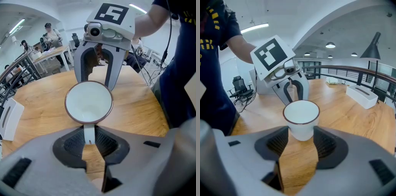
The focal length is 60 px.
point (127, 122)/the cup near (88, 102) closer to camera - The cup near (88, 102).
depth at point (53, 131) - 13.9 centimeters.
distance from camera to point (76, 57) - 10.8 centimeters.
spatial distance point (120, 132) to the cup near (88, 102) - 7.2 centimeters.
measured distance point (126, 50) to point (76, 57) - 10.8 centimeters.
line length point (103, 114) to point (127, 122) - 13.7 centimeters.
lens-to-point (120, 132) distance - 7.9 centimeters.
